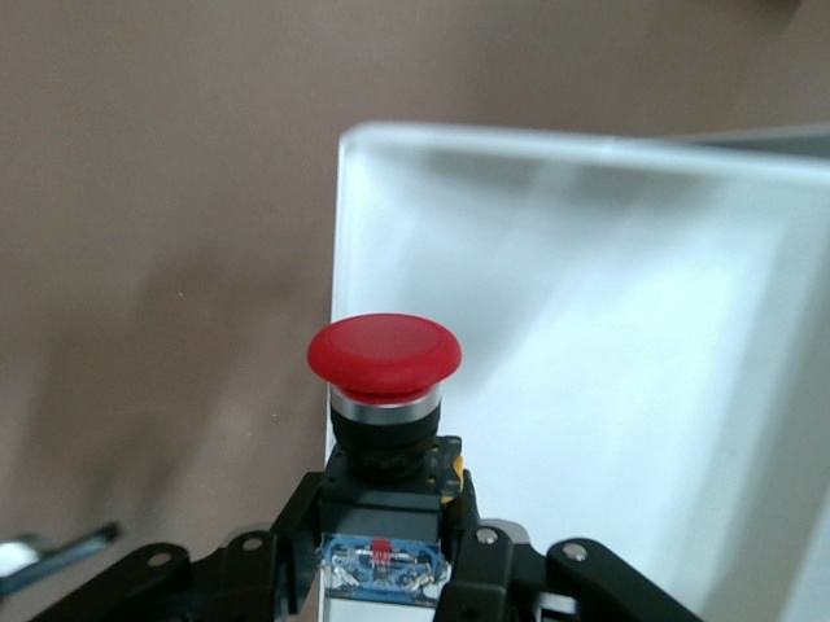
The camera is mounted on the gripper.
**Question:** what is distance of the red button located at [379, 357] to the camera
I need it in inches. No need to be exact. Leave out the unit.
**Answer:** 5

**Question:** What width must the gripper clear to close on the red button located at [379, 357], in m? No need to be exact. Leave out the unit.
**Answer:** 0.04

